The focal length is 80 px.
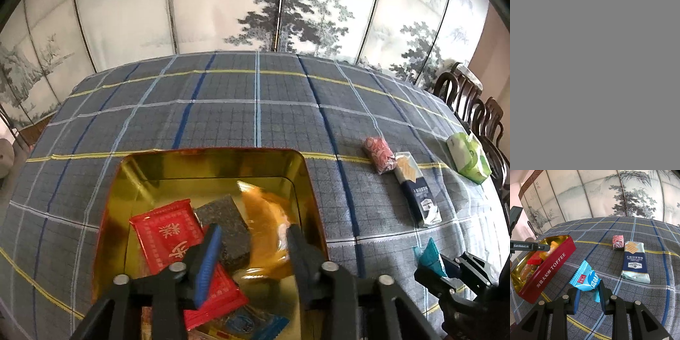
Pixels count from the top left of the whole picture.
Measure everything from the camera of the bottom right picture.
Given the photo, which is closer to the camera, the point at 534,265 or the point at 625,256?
the point at 625,256

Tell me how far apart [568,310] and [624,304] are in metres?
0.05

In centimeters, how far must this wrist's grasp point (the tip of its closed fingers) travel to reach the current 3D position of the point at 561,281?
8.6

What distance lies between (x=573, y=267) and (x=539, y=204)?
1795mm

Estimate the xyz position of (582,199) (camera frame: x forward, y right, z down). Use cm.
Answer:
(90.9, -15.3, -77.2)

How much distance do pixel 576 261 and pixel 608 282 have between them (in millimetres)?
108

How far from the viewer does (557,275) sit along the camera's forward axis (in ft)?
0.61

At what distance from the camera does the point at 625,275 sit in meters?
0.14

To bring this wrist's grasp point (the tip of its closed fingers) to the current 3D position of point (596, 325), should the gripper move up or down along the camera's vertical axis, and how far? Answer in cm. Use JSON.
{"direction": "down", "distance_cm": 6.1}

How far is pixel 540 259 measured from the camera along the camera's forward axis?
0.21m

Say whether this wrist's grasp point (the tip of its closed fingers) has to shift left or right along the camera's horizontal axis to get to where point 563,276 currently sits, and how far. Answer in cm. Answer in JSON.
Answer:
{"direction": "left", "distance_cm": 7.0}

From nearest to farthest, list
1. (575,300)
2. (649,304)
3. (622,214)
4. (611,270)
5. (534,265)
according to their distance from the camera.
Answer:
(575,300)
(649,304)
(611,270)
(534,265)
(622,214)

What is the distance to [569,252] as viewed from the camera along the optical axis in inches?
9.48

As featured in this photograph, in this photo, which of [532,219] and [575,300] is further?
[532,219]

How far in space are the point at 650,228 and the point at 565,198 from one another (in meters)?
1.19

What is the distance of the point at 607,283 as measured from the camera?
14.6 centimetres

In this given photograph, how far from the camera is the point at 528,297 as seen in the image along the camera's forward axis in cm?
11.7

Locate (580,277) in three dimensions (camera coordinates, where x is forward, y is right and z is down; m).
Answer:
(0.096, -0.018, 0.028)

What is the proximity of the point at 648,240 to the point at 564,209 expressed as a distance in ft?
4.21

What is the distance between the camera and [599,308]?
11.0 centimetres

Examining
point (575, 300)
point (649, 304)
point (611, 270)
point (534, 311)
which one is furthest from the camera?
point (611, 270)

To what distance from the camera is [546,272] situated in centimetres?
16.6

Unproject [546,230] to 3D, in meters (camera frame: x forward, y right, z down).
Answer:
(1.632, -1.168, -0.622)

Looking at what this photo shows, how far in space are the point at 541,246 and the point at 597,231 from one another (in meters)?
0.24

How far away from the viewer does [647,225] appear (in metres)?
0.31

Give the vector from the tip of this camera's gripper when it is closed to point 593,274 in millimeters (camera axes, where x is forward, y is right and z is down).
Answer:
(-19, 6, -19)

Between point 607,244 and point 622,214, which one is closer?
point 607,244
